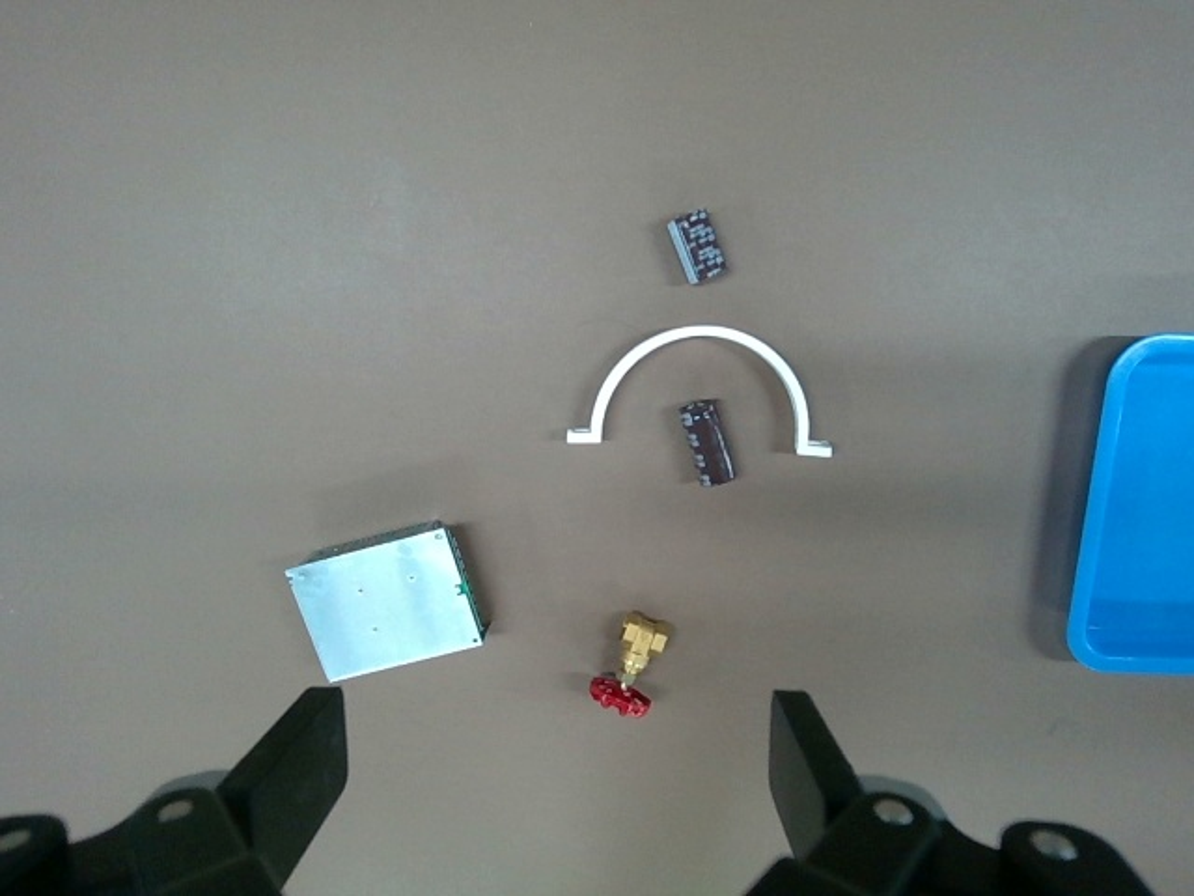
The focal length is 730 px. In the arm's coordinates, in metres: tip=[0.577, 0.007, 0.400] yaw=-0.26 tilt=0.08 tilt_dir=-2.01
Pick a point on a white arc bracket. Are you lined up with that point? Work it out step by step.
White arc bracket: pixel (579, 437)
Going straight down, the gripper lands at: (597, 449)
Error right in the picture: about -0.013 m
Error up in the picture: about 0.013 m
Picture right, in the arm's axes = (cos(yaw), sin(yaw)) = (cos(-0.26), sin(-0.26)) = (0.966, -0.257)
Picture up, in the arm's axes = (-sin(yaw), cos(yaw)) = (0.257, 0.966)
Move = error right * picture right + error up * picture up = -0.013 * (0.966, -0.257) + 0.013 * (0.257, 0.966) = (-0.009, 0.016) m
Goal = tip + move = (0.577, 0.007) + (-0.009, 0.016) = (0.568, 0.023) m
Length of the move = sqrt((-0.009)^2 + 0.016^2) = 0.018 m
Lined up (within 0.02 m)? 0.018 < 0.02, so yes
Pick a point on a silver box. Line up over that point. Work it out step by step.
Silver box: pixel (383, 598)
Going straight down, the gripper lands at: (597, 449)
Error right in the picture: about -0.166 m
Error up in the picture: about -0.107 m
Picture right, in the arm's axes = (cos(yaw), sin(yaw)) = (cos(-0.26), sin(-0.26)) = (0.966, -0.257)
Picture up, in the arm's axes = (-sin(yaw), cos(yaw)) = (0.257, 0.966)
Move = error right * picture right + error up * picture up = -0.166 * (0.966, -0.257) + (-0.107) * (0.257, 0.966) = (-0.188, -0.061) m
Goal = tip + move = (0.577, 0.007) + (-0.188, -0.061) = (0.389, -0.054) m
Length of the move = sqrt((-0.188)^2 + (-0.061)^2) = 0.198 m
Already lined up (within 0.02 m)? 0.198 >= 0.02, so no
